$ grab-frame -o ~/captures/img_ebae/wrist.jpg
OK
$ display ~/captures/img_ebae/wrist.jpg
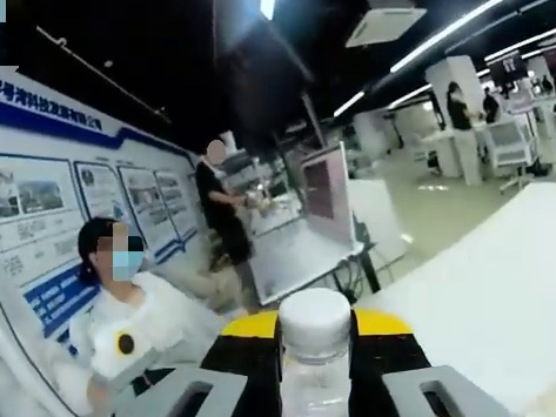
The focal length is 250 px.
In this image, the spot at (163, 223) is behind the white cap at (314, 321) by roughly 10.3 feet.
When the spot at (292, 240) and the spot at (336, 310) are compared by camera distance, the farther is the spot at (292, 240).
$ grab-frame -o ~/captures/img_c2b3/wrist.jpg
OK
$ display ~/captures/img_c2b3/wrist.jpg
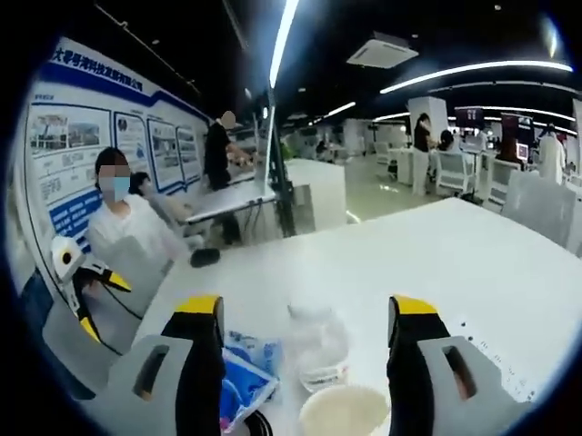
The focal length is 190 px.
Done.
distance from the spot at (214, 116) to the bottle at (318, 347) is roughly 21.4 feet
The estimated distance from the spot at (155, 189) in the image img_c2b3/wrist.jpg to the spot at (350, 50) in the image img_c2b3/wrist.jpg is 12.0 feet.
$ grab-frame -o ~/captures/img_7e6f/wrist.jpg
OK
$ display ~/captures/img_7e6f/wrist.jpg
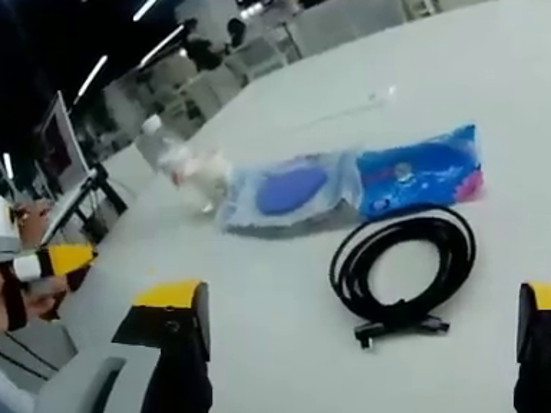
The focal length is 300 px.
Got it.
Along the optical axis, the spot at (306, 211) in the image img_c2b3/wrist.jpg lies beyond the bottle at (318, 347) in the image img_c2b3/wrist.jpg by 6.5 feet.
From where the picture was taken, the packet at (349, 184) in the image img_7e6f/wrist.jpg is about 1.0 feet away.
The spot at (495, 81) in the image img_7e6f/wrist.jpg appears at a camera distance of 1.1 feet.
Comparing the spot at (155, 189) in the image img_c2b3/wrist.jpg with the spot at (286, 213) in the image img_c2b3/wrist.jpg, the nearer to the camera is the spot at (286, 213) in the image img_c2b3/wrist.jpg.
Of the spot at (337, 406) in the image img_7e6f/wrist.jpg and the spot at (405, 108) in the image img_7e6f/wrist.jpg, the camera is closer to the spot at (337, 406) in the image img_7e6f/wrist.jpg.
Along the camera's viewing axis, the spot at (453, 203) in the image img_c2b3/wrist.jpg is 2.2 feet out.
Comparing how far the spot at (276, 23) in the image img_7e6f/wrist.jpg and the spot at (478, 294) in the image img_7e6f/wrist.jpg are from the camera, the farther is the spot at (276, 23) in the image img_7e6f/wrist.jpg.
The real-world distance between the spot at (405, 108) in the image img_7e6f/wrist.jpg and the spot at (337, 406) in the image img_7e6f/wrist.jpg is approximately 1.3 feet.
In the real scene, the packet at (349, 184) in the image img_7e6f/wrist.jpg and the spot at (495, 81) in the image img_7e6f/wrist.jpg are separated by 0.9 feet, point to point.
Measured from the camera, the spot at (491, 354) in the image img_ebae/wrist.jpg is 0.8 feet away.
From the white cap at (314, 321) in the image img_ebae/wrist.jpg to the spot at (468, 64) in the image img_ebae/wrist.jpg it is 18.3 feet.
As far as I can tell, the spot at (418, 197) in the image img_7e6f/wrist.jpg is 0.8 feet from the camera.
